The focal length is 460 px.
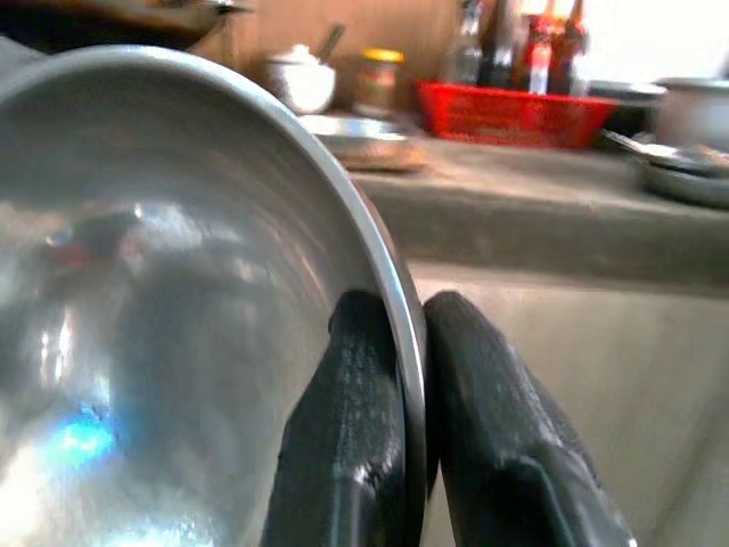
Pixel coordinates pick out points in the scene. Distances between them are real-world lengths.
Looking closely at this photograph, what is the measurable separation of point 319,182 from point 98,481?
9.9 centimetres

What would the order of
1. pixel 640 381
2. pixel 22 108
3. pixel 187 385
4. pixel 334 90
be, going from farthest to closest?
pixel 334 90 → pixel 640 381 → pixel 187 385 → pixel 22 108

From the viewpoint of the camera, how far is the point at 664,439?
23.15 inches

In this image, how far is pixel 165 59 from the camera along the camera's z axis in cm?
9.0

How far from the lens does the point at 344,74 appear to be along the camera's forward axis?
36.47 inches

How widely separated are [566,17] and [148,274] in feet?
2.783

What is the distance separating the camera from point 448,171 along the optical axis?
51.9cm

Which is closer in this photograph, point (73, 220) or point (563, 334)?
point (73, 220)

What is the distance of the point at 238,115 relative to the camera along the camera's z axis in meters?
0.099

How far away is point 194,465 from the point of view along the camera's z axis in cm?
12.1

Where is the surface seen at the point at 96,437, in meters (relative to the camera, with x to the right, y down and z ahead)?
(-0.074, 0.046, 0.126)

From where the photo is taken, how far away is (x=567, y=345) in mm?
529

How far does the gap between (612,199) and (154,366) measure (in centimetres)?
46.6

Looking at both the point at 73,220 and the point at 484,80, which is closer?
the point at 73,220

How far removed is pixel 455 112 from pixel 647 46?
491 millimetres

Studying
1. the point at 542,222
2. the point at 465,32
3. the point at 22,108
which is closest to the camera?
the point at 22,108

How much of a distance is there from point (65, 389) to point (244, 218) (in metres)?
0.070

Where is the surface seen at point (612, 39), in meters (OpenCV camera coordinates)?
(0.489, -0.456, 0.920)

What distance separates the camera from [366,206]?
7.7cm

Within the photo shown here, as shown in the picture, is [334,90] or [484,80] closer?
[484,80]

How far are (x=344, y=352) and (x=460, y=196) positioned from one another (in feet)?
1.331

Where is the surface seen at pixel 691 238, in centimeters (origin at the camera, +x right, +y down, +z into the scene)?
(33.3, -3.1, 47.3)

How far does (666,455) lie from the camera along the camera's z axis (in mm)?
599
